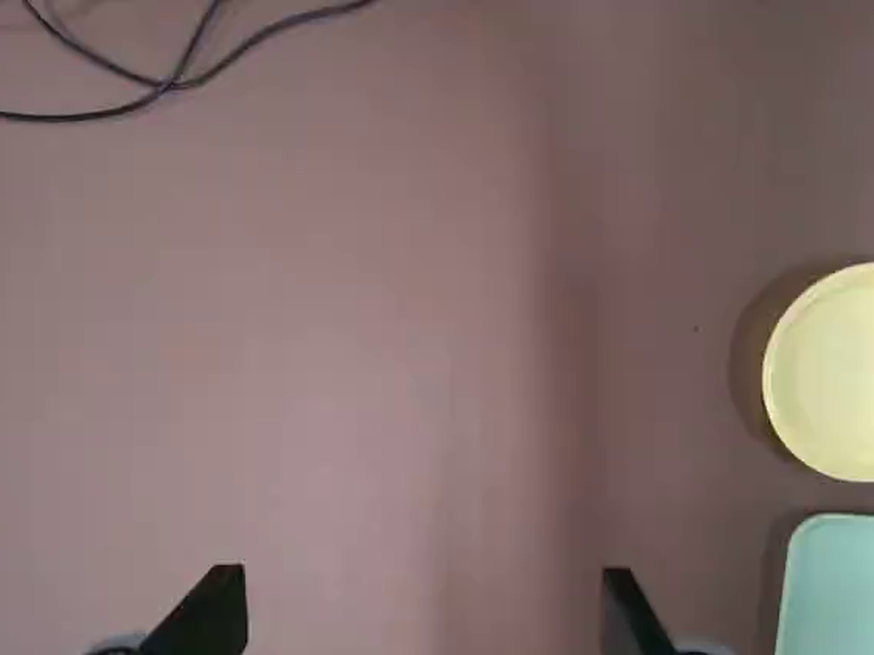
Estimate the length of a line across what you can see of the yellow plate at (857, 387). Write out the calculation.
True size ≈ 18.3 cm
Opposite edges: (857, 266), (857, 480)
Apparent size = 480 − 266 = 214 px
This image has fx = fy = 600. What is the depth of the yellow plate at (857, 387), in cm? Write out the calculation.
Distance = focal length × true size ÷ apparent size = 600 × 18.3 ÷ 214 = 51.3 cm
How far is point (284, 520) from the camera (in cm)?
55.2
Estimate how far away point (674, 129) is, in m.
0.50
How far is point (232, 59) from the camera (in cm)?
50.8
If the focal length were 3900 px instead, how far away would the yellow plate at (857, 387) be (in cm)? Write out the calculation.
Distance = focal length × true size ÷ apparent size = 3900 × 18.3 ÷ 214 = 333.5 cm
